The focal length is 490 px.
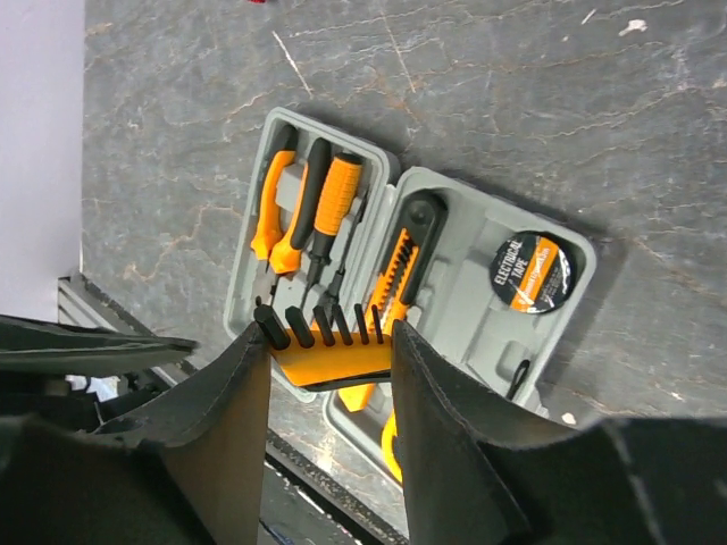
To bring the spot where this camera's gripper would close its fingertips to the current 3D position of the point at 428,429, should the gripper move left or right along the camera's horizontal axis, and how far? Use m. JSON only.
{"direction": "right", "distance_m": 0.020}

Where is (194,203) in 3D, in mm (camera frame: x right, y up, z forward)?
(-166, 68, 473)

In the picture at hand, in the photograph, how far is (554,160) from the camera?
26.6cm

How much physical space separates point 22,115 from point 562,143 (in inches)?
26.00

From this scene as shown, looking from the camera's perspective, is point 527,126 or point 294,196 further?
point 294,196

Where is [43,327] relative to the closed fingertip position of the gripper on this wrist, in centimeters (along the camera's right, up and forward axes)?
(-10.7, -0.2, 2.3)

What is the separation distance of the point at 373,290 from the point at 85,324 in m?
0.510

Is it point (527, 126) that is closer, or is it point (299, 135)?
point (527, 126)

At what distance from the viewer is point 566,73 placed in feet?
0.844

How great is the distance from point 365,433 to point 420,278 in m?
0.123

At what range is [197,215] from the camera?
474 millimetres

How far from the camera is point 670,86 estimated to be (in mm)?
231

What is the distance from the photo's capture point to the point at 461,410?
8.1cm

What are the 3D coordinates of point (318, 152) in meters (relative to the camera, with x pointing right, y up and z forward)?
(-0.031, 0.083, 0.337)

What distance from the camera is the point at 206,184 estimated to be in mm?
459

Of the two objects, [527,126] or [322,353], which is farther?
[527,126]

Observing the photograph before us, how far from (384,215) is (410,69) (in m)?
0.093

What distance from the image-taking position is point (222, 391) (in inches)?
3.48

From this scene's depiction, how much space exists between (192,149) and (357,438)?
0.309 meters

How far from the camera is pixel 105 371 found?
183 millimetres

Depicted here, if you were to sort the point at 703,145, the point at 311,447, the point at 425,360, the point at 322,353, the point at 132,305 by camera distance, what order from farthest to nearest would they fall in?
the point at 132,305 → the point at 311,447 → the point at 703,145 → the point at 322,353 → the point at 425,360

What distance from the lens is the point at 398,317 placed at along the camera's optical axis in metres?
0.315

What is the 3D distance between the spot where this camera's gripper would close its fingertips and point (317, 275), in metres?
0.213

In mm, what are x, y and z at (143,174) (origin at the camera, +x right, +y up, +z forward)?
(-242, 108, 527)

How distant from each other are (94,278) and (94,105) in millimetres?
224

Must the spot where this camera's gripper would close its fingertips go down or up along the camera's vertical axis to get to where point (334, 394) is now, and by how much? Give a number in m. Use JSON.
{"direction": "down", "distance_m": 0.073}

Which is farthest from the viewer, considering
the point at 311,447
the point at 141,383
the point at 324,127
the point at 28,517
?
the point at 141,383
